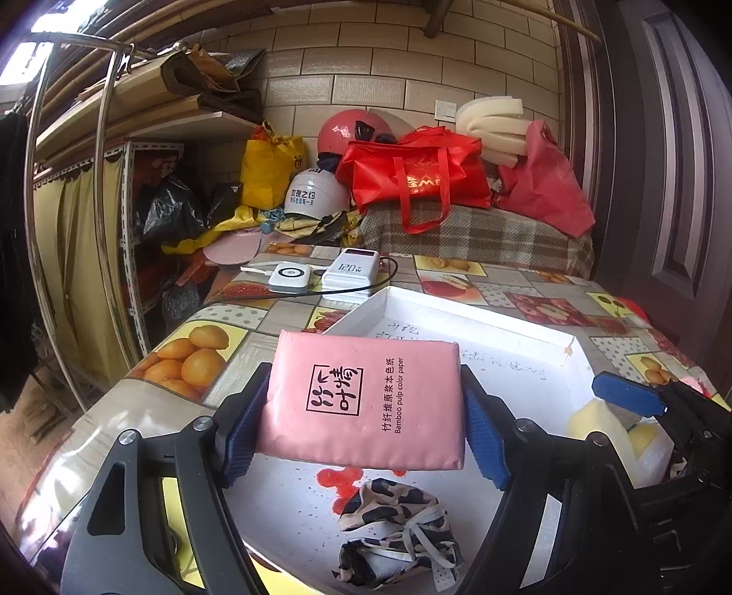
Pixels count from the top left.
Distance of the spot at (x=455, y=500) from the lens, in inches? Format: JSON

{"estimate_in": 5.4}

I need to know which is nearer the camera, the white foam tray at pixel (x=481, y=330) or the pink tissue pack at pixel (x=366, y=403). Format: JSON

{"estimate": "pink tissue pack"}

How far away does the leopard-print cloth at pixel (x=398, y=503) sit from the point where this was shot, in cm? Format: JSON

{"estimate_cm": 11.0}

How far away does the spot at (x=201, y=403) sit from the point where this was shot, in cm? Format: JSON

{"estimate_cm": 19.2}

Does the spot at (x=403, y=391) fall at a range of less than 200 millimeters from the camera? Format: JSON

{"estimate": true}

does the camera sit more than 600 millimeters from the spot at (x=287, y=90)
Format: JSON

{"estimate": true}

